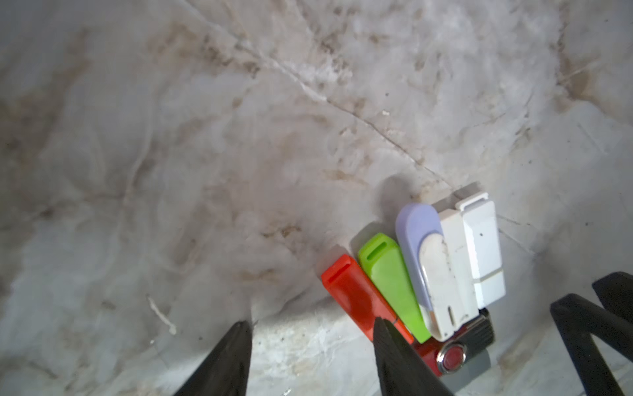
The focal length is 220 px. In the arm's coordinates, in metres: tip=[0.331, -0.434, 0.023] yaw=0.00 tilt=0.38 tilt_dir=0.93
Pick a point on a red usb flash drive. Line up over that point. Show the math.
Red usb flash drive: at (346, 281)
Where the gripper would land: (313, 327)
Error right in the picture ≈ 0.011 m
Error up in the picture ≈ 0.023 m
Picture right, in the arm's axes = (cos(yaw), sin(yaw)) = (cos(0.00), sin(0.00)) = (1.000, 0.000)
Picture up, in the arm's axes = (-sin(yaw), cos(yaw)) = (0.000, 1.000)
Move = error right * picture right + error up * picture up = 0.011 * (1.000, 0.000) + 0.023 * (0.000, 1.000) = (0.011, 0.023) m
Target = tip + move = (0.331, -0.434) + (0.011, 0.023) = (0.342, -0.411) m
Distance to move = sqrt(0.011^2 + 0.023^2) = 0.025 m
Lined up before moving (within 0.02 m)? 0.025 >= 0.02, so no
